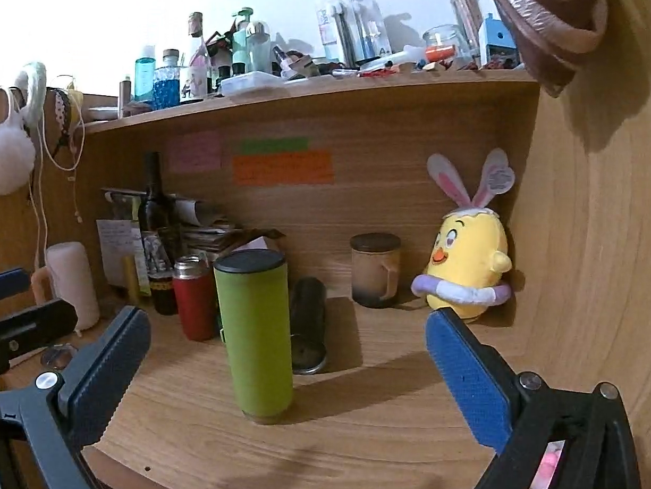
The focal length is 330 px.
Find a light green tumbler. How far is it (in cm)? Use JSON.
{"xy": [250, 277], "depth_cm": 26.2}
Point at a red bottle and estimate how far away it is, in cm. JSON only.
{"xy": [193, 284], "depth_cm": 45.9}
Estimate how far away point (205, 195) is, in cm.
71.3
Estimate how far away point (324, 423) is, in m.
0.293
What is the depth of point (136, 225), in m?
0.582
